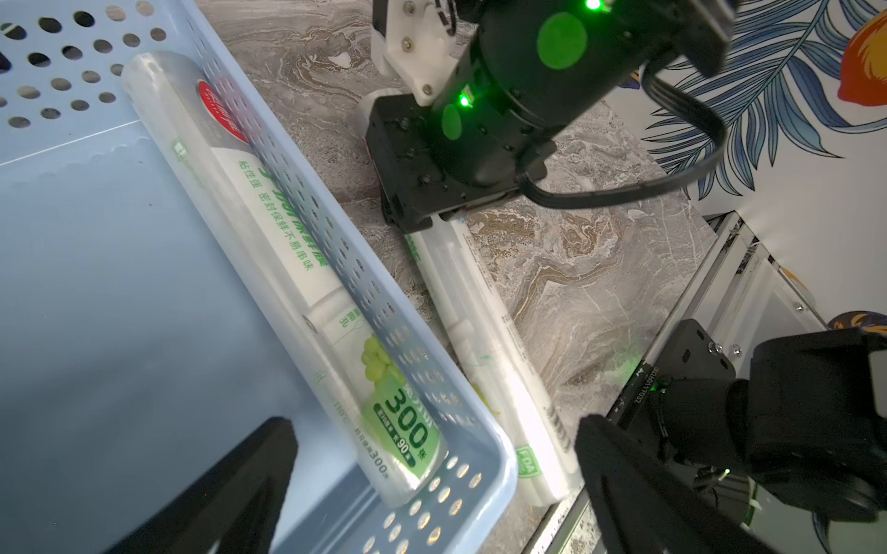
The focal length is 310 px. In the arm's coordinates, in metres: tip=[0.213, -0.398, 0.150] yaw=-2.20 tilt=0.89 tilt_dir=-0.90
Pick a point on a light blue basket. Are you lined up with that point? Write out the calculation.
Light blue basket: pixel (146, 364)
Spot straight below the gripper: (385, 418)
Error right in the picture ≈ -0.137 m
Error up in the picture ≈ 0.027 m
Picture right, in the arm's axes = (cos(yaw), sin(yaw)) = (cos(-2.20), sin(-2.20)) = (-0.589, -0.808)
Picture up, in the arm's axes = (-sin(yaw), cos(yaw)) = (0.808, -0.589)
Move = error right × picture right + error up × picture up = -0.137 × (-0.589, -0.808) + 0.027 × (0.808, -0.589) = (0.103, 0.095) m
New position = tip + move = (0.213, -0.398) + (0.103, 0.095) = (0.316, -0.303) m
Length of the move = √(0.103² + 0.095²) = 0.140 m
Lined up (within 0.02 m)? 0.140 ≥ 0.02, so no
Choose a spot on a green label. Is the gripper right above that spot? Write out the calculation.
Green label: pixel (395, 414)
Spot straight below the gripper: (385, 418)
Error right in the picture ≈ 0.006 m
Error up in the picture ≈ 0.002 m
Picture right, in the arm's axes = (cos(yaw), sin(yaw)) = (cos(-2.20), sin(-2.20)) = (-0.589, -0.808)
Picture up, in the arm's axes = (-sin(yaw), cos(yaw)) = (0.808, -0.589)
Move = error right × picture right + error up × picture up = 0.006 × (-0.589, -0.808) + 0.002 × (0.808, -0.589) = (-0.002, -0.006) m
New position = tip + move = (0.213, -0.398) + (-0.002, -0.006) = (0.211, -0.404) m
Length of the move = √((-0.002)² + (-0.006)²) = 0.006 m
Lined up (within 0.02 m)? 0.006 < 0.02, so yes
